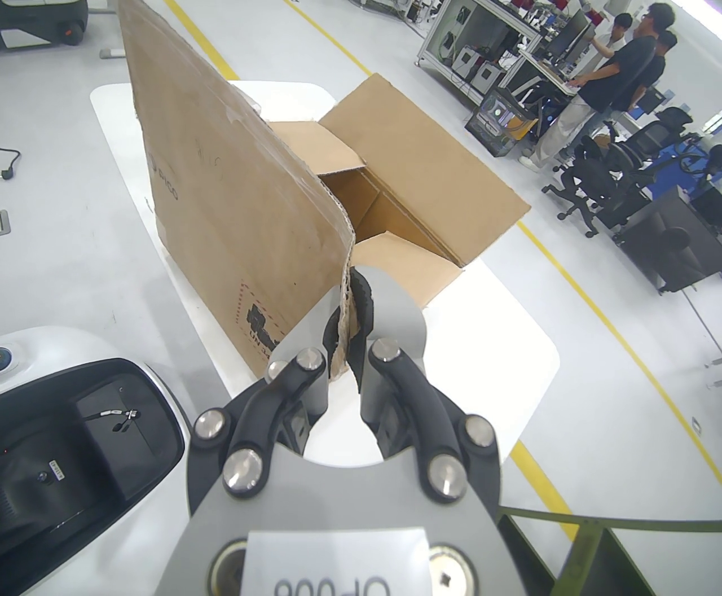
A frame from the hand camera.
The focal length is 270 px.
How much distance separates the camera from the spot at pixel (168,422) in cm? -> 60 centimetres
distance from camera to the spot at pixel (179,319) in cm? -> 93 centimetres
The spot at pixel (75,73) — depth in cm? -> 127 centimetres
what depth is the spot at pixel (626,347) at
(Unit: cm) -> 170 centimetres
Which is the closer of the two, the spot at pixel (601,207) or the spot at pixel (417,71)? -> The spot at pixel (601,207)
